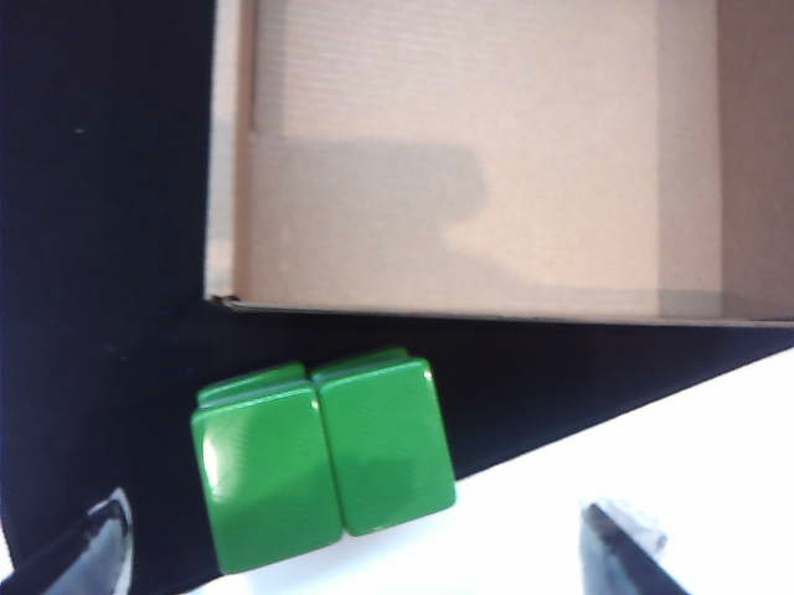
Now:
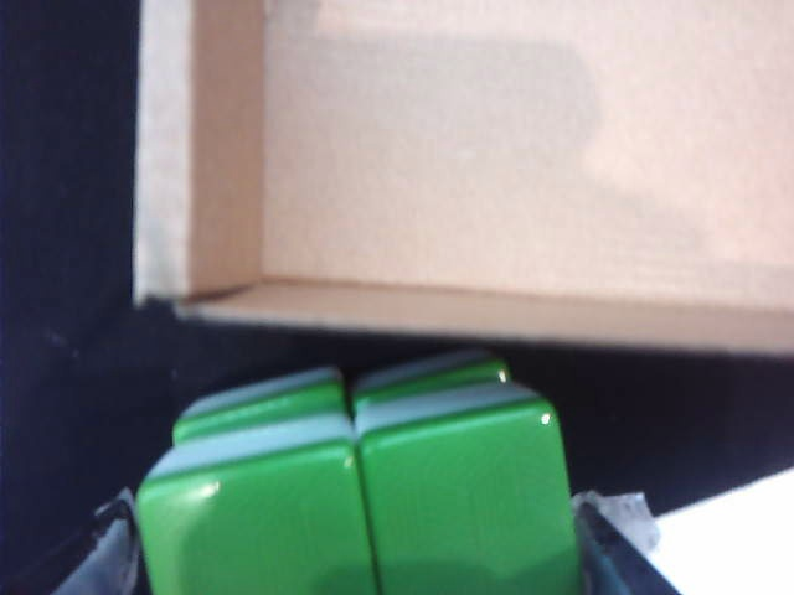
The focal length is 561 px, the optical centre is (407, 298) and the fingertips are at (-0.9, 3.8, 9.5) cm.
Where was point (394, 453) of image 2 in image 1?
[339, 389]
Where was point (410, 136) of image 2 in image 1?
[345, 213]
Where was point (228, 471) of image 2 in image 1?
[243, 403]
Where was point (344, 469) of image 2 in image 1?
[310, 400]
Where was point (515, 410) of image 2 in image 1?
[409, 363]
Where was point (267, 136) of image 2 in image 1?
[252, 216]
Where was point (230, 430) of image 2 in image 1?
[239, 391]
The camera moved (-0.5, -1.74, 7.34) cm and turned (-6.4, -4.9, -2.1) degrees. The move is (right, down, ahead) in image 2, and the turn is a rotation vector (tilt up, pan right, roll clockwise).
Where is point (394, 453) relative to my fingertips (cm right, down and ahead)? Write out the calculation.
Same point in image 1: (339, 389)
Lens distortion: small
Corrected for the turn = (339, 389) rotated by (6.4, 4.9, 2.1) degrees = (386, 324)
Disparity in y = 324 - 453 = -129 px
Pixels from centre = 324 - 298 = 26 px
Depth = (focal length × move down - pixels from centre × move ahead) / disparity = (561 × (-1.74) - 26 × 7.34) / (-129) = (-976.14 - 190.84) / (-129) = -1166.98 / (-129) = 9.0 cm
Right of the camera = (x - centre x) × depth / focal length = (394 - 407) × 9.0 / 561 = -0.2 cm
Down from the camera = (y - centre y) × depth / focal length = (453 - 298) × 9.0 / 561 = 2.5 cm
From the fingertips = (right, down, depth) - fingertips = (-0.2, 2.5, 9.0) - (-0.9, 3.8, 9.5) = (0.7, -1.3, -0.5) cm
Is that point where the fingertips would close? maybe
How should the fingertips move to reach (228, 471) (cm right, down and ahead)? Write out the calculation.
Same point in image 1: (243, 403)
Lens distortion: small
Corrected for the turn = (243, 403) rotated by (6.4, 4.9, 2.1) degrees = (293, 333)
Disparity in y = 333 - 471 = -138 px
Pixels from centre = 333 - 298 = 35 px
Depth = (focal length × move down - pixels from centre × move ahead) / disparity = (561 × (-1.74) - 35 × 7.34) / (-138) = (-976.14 - 256.9) / (-138) = -1233.04 / (-138) = 8.9 cm
Right of the camera = (x - centre x) × depth / focal length = (228 - 407) × 8.9 / 561 = -2.8 cm
Down from the camera = (y - centre y) × depth / focal length = (471 - 298) × 8.9 / 561 = 2.7 cm
From the fingertips = (right, down, depth) - fingertips = (-2.8, 2.7, 8.9) - (-0.9, 3.8, 9.5) = (-1.9, -1.1, -0.6) cm
Is that point where the fingertips would close? maybe
